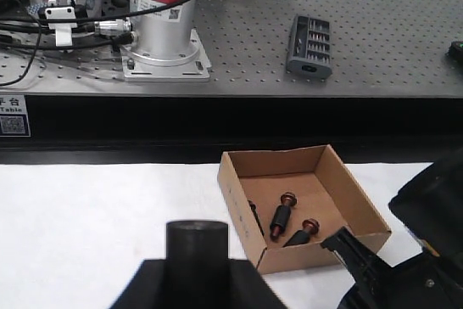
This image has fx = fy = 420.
Do you know how wide the cardboard box is (cm)? A rough figure will do. Format: JSON

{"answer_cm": 16}

How far is the black sleeve at (x=196, y=246) away from the cardboard box at (x=353, y=191) (cm)? A rough figure will do. Format: JSON

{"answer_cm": 44}

Can you tell me whether the black sleeve or the cardboard box is closer to the camera? Format: JSON

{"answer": "black sleeve"}

